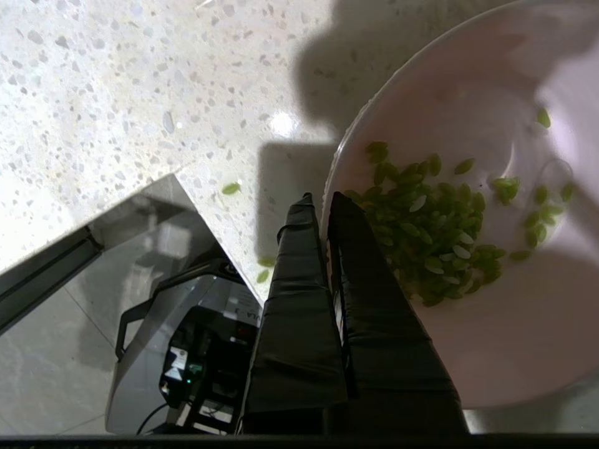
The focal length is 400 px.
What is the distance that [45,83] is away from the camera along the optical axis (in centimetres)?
15.4

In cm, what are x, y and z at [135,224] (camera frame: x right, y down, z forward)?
(-40.1, 0.0, 98.0)

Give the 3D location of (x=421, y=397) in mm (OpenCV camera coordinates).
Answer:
(20, 29, 67)

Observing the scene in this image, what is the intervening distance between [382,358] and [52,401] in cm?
154.6

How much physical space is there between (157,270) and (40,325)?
448mm

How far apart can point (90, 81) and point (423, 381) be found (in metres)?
0.15

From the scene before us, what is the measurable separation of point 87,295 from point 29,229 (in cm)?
105.4

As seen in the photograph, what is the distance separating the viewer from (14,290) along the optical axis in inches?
29.53

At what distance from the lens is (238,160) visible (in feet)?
0.52

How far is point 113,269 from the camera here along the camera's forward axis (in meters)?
1.05

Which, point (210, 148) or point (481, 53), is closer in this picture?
point (481, 53)

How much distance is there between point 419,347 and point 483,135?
3.74 inches

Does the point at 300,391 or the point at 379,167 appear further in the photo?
the point at 379,167

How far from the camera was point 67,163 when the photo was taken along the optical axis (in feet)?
0.54

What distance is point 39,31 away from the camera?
14.7 cm

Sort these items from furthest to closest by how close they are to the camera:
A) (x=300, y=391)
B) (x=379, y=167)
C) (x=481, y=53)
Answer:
(x=379, y=167)
(x=481, y=53)
(x=300, y=391)

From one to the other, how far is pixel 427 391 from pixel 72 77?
0.530 feet

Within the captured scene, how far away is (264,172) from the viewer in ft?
0.52

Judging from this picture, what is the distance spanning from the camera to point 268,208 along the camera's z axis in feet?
0.54

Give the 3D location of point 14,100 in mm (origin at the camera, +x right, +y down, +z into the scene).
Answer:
(-113, -49, 158)

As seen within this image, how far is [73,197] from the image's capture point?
17.1 cm

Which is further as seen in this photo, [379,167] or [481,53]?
[379,167]

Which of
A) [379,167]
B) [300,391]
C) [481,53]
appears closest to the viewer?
[300,391]
